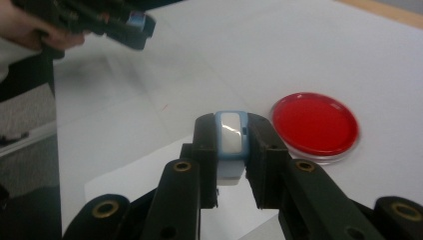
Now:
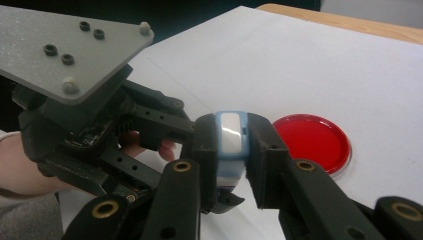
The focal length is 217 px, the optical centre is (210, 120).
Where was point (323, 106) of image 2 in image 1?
[337, 90]
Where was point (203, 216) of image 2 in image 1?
hidden
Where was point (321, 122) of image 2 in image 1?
[332, 104]
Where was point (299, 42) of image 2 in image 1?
[323, 22]
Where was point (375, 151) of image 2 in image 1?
[384, 141]
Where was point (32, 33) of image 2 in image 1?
out of view
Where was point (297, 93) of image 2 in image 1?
[312, 73]
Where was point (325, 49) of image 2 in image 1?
[350, 33]
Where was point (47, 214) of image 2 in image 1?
[46, 165]
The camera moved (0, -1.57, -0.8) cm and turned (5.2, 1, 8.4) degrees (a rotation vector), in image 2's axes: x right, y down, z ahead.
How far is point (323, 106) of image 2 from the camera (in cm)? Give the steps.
In image 1: (337, 90)
Lens distortion: small
Corrected for the turn = (337, 90) rotated by (-5.2, -1, -8.4) degrees = (326, 92)
Parallax in y = 92 - 106 = -14 px
Pixels from centre = 92 - 120 = -28 px
Depth = (focal length × move down - pixels from centre × move ahead) / parallax = (217 × (-1.57) - (-28) × (-0.8)) / (-14) = (-340.69 - 22.4) / (-14) = -363.09 / (-14) = 25.9 cm
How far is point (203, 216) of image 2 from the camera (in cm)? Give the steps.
In image 1: hidden, so can't triangulate
Depth by eye ≈ 18.8 cm
